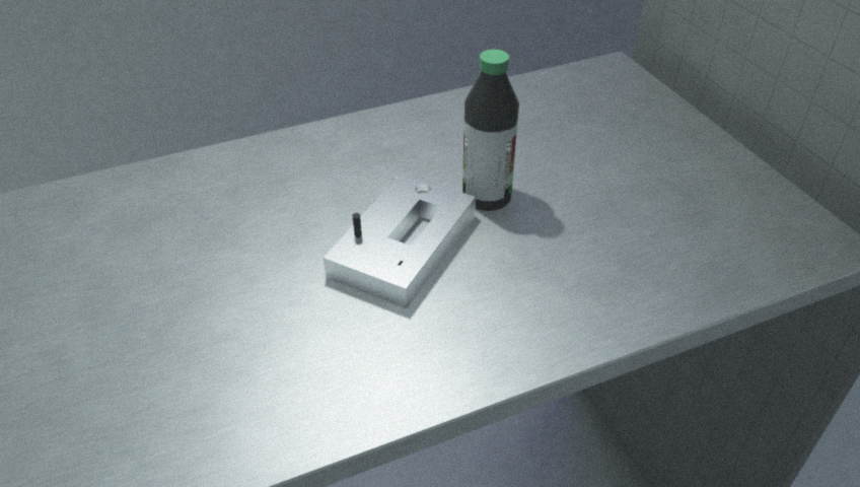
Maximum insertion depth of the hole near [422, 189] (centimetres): 1cm
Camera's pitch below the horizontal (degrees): 42°
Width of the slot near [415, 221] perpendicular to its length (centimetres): 3cm
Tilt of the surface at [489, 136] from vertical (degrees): 0°
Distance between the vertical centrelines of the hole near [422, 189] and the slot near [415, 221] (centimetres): 6cm
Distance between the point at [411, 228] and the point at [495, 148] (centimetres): 13cm
